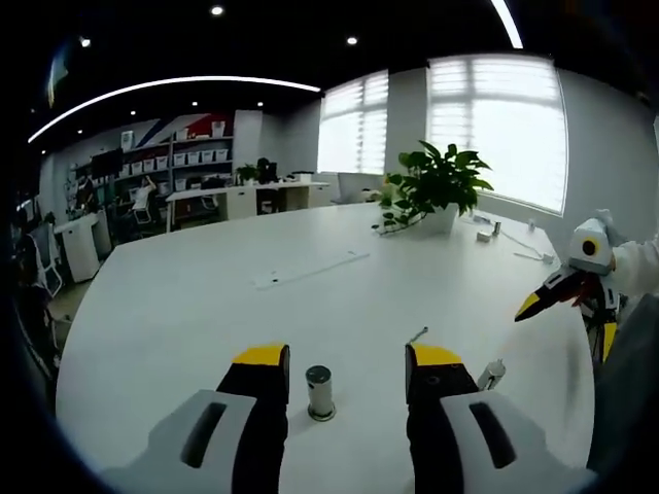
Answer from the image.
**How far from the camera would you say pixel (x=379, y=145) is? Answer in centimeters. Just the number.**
297.8

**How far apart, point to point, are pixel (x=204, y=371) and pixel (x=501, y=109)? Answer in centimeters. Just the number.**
283.6

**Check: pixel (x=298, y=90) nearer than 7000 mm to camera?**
yes

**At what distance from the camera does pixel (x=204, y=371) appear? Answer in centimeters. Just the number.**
18.5

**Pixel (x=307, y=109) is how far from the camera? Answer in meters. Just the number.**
4.094

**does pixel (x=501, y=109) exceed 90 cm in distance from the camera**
yes

